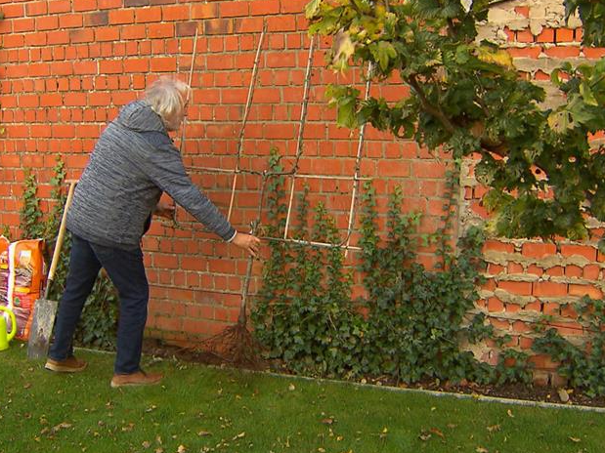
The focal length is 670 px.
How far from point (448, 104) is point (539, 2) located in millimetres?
2271

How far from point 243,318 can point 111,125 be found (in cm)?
139

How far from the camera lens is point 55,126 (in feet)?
16.5

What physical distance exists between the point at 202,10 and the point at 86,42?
0.97 metres

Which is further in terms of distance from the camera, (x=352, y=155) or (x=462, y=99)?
(x=352, y=155)

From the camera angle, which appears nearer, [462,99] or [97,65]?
[462,99]

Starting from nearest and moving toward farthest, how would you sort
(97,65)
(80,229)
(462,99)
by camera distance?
(462,99) < (80,229) < (97,65)

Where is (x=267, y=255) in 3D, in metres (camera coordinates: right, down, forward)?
(-0.23, 0.19, 4.47)

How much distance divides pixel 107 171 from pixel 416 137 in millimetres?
2292

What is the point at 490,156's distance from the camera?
6.33 feet

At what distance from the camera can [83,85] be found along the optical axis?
4.88 meters

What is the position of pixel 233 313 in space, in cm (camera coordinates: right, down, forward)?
(-47, 60, 462)

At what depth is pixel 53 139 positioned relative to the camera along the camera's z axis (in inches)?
198

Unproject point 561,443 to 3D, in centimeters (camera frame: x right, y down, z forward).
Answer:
(131, 110, 343)

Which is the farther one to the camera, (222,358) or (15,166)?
(15,166)

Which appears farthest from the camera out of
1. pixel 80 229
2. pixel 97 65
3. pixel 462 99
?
pixel 97 65

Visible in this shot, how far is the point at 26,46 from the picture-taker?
5057 mm

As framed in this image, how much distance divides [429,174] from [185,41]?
73.6 inches

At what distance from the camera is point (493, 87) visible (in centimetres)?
187

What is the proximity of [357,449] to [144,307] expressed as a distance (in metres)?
1.53

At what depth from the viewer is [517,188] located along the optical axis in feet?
6.25

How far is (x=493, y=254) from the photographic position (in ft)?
13.2

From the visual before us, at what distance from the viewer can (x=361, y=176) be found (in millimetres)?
4204
